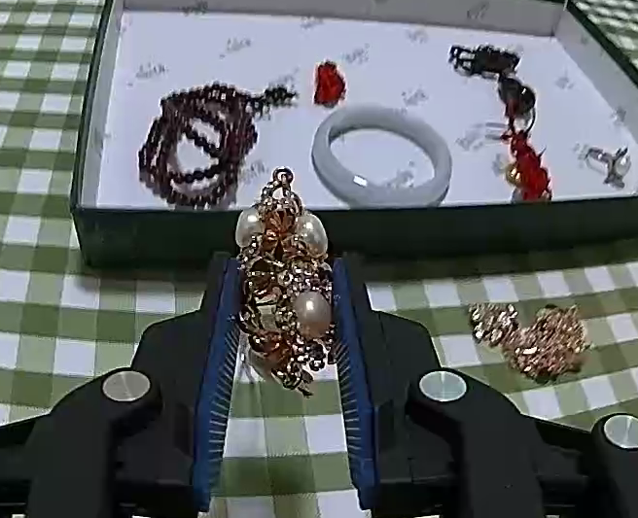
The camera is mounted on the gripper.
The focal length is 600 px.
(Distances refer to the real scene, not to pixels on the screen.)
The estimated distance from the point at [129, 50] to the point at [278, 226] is 0.240 metres.
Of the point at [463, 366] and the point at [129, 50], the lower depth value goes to the point at [463, 366].
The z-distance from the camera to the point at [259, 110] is 0.302 metres.
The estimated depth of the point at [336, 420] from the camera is 0.208 metres.
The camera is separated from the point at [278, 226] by 0.131 metres.
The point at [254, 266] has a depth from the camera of 0.129 metres.
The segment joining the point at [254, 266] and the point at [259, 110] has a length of 0.191 metres.
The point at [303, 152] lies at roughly 0.290 metres from the camera.
